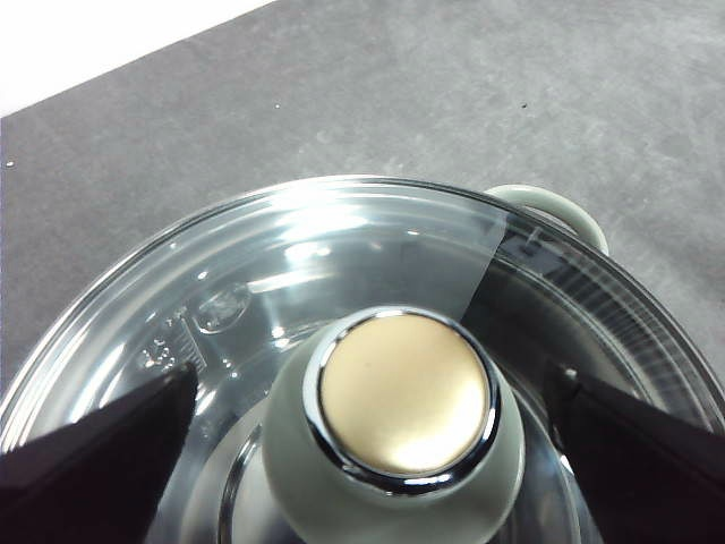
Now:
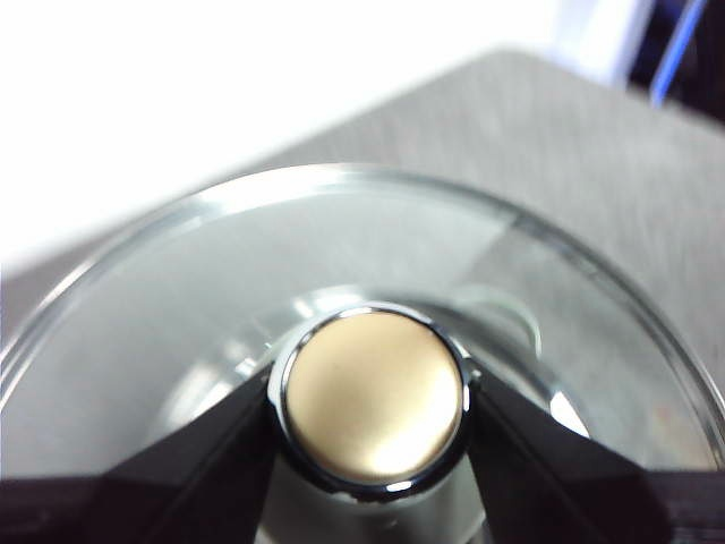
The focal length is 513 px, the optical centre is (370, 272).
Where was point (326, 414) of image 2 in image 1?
moved
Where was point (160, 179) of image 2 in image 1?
[70, 50]
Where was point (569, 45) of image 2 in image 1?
out of view
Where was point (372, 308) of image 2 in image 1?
moved
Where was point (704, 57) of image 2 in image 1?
out of view
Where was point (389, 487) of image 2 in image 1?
moved
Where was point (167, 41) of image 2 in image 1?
out of view
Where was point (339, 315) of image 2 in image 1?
moved
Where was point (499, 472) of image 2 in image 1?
on the gripper
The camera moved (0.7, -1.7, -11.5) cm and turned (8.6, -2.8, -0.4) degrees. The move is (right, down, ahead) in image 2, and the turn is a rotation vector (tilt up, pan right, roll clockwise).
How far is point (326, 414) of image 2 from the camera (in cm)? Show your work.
In image 1: it moved, so can't triangulate
Estimated depth: about 9.8 cm
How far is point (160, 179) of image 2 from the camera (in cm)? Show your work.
In image 1: (70, 50)
Lens distortion: small
With the camera's turn undone = (70, 50) rotated by (-8.6, 2.8, 0.4) degrees = (118, 139)
Disparity in x = 118 - 160 = -42 px
Pixels from centre = 118 - 370 = -252 px
Depth = (focal length * move right - pixels from centre * move ahead) / disparity = (513 * 0.7 - (-252) * (-11.5)) / (-42) = (359.1 - 2898) / (-42) = -2538.9 / (-42) = 60.5 cm
